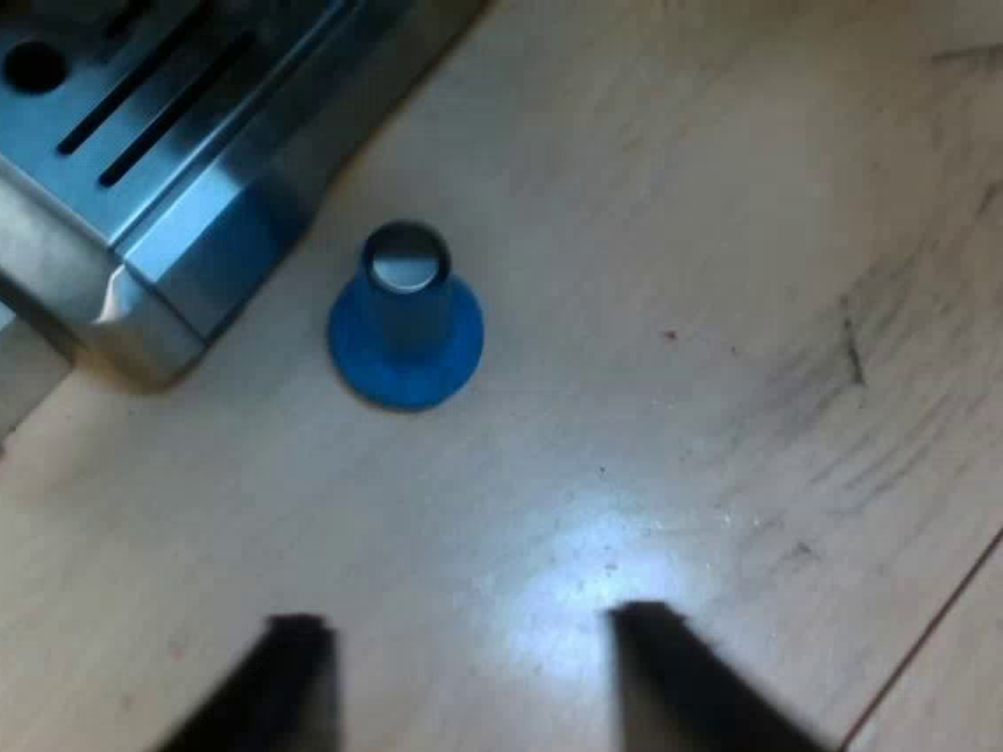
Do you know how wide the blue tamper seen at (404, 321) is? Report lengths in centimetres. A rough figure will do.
5 cm
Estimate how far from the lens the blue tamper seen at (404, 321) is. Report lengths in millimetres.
299 mm
